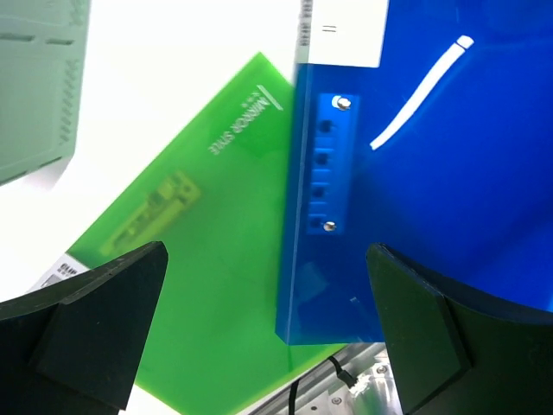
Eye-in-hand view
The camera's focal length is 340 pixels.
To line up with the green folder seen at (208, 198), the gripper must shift left.
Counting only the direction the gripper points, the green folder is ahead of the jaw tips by 9 centimetres.
